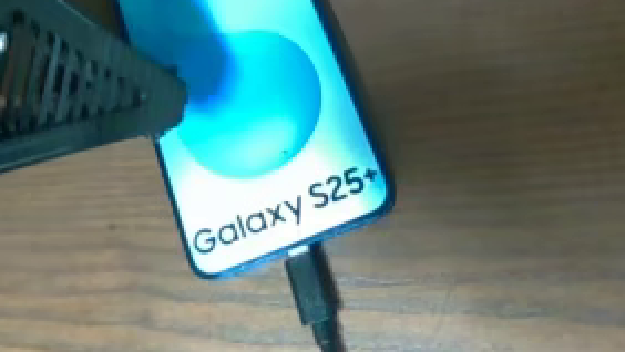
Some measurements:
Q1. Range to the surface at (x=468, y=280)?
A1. About 23.7 cm.

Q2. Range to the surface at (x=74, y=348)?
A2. About 25.9 cm.

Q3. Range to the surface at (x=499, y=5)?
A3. About 25.3 cm.

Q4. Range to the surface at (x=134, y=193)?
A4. About 26.6 cm.

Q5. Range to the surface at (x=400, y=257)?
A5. About 24.3 cm.

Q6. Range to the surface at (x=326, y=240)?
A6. About 24.8 cm.

